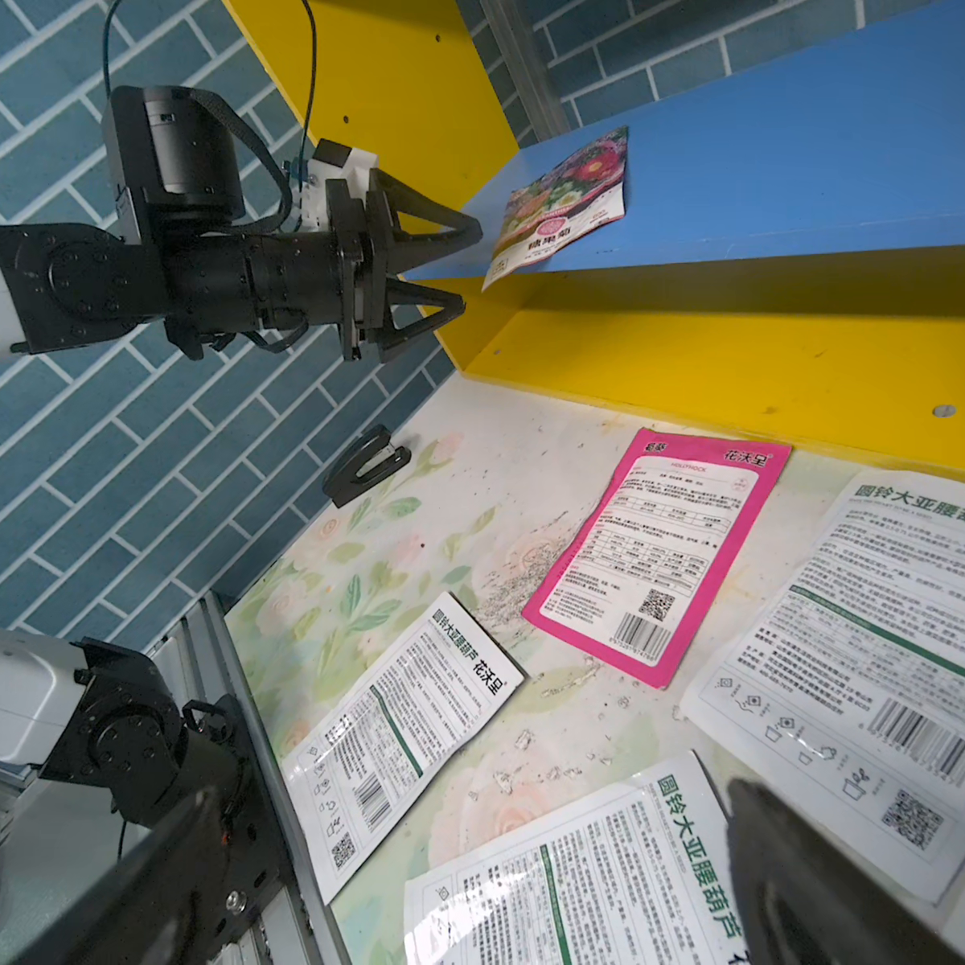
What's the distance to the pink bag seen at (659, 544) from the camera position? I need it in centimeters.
I'd say 36cm.
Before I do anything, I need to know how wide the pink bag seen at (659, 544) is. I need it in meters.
Maybe 0.10m.
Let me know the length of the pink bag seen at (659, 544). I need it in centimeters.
Estimated 17cm.
